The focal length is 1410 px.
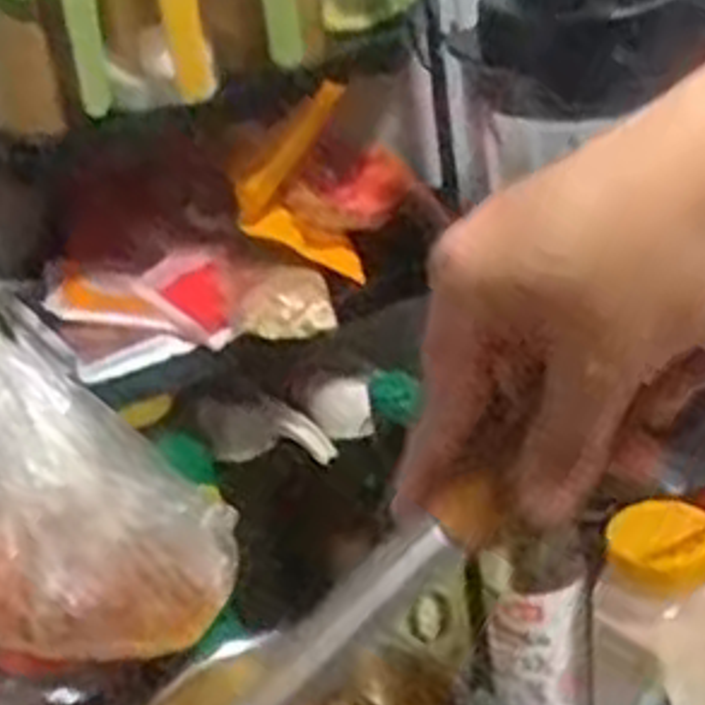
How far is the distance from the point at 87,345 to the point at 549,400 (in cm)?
54.4

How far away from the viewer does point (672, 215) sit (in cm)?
31.2

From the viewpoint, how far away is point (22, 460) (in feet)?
2.562

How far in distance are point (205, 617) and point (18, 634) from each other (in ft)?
0.365

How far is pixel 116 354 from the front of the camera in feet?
2.777

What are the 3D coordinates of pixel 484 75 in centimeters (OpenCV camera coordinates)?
(7.6, -15.8, 81.7)

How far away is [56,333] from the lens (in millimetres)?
857

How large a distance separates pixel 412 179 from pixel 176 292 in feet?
0.578

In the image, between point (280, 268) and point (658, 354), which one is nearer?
point (658, 354)

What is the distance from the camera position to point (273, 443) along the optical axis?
956 millimetres

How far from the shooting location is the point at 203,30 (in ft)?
2.583

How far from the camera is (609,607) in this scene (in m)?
0.789

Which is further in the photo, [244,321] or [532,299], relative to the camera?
[244,321]

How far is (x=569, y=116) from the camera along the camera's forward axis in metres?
0.791

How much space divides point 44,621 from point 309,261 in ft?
0.890

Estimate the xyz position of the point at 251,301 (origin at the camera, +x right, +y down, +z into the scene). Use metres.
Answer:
(-0.061, -0.030, 0.861)

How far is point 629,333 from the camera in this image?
12.94 inches

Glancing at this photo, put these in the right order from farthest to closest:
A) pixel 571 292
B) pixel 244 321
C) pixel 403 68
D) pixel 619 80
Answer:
1. pixel 403 68
2. pixel 244 321
3. pixel 619 80
4. pixel 571 292

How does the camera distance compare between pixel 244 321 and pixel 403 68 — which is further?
pixel 403 68

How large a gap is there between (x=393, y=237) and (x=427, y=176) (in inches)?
2.75

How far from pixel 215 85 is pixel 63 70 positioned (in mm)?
86

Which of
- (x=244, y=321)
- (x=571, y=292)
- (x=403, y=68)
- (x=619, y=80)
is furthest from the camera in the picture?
(x=403, y=68)

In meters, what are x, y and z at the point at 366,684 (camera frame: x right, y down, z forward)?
(0.009, 0.215, 0.899)
